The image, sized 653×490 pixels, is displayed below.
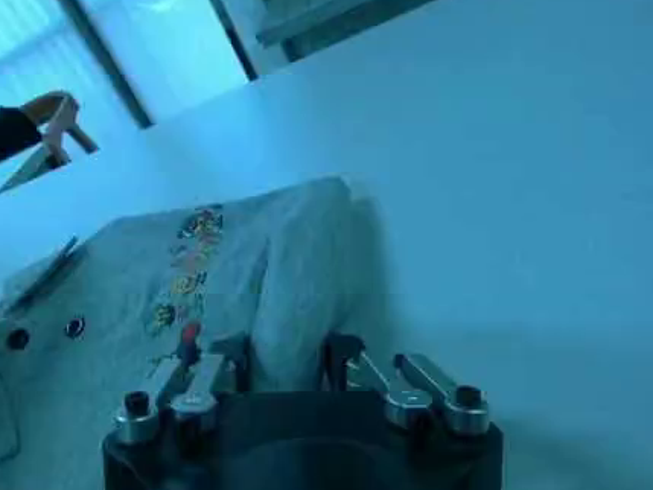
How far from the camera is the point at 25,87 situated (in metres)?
1.598

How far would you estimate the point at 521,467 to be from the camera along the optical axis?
0.169m

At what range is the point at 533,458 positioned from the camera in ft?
0.558

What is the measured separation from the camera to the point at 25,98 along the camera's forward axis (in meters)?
1.611

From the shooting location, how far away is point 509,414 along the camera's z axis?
18.4 cm

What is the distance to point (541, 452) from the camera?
0.560 feet

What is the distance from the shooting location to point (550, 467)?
0.546ft

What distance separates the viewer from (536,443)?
0.173 metres

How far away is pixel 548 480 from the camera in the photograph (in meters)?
0.164
